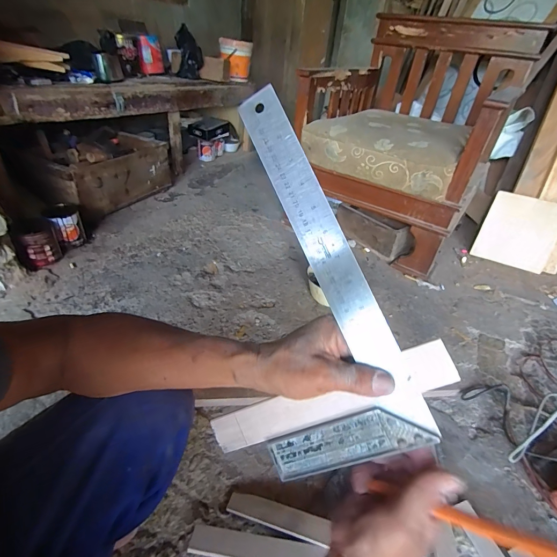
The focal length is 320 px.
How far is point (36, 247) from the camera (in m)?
0.993
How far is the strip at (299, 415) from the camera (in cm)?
31.1
